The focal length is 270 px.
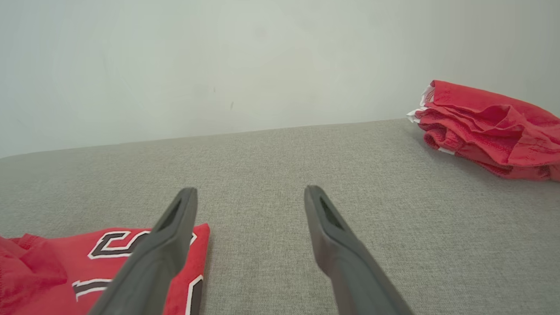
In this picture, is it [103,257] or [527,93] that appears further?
[527,93]

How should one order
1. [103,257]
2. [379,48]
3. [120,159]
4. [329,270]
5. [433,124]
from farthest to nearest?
1. [379,48]
2. [120,159]
3. [433,124]
4. [103,257]
5. [329,270]

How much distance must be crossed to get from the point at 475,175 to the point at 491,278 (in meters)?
0.129

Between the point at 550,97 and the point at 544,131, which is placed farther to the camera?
the point at 550,97

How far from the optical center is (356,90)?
0.602 metres

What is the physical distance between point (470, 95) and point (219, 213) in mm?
334

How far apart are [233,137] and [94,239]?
276 millimetres

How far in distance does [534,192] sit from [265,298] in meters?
0.261

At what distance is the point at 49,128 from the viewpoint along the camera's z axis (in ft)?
2.186

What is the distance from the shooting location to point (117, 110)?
64.0 cm

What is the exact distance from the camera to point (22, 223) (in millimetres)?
263

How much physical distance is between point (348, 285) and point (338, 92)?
0.572 metres

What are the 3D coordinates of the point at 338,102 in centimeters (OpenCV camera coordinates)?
(12.5, -11.9, 61.4)

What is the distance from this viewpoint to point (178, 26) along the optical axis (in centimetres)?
55.7

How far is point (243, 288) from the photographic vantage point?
18.3 centimetres

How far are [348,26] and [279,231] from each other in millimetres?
467

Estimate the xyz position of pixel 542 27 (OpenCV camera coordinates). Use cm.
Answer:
(49.1, -24.3, 53.8)

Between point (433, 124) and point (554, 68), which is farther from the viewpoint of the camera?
point (554, 68)

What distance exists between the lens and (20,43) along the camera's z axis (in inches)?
22.72

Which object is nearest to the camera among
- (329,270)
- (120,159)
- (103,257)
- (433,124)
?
(329,270)

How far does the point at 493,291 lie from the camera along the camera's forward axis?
0.562ft

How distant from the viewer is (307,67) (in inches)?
23.03

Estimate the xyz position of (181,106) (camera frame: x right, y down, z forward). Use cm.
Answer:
(-23.0, -12.0, 63.0)
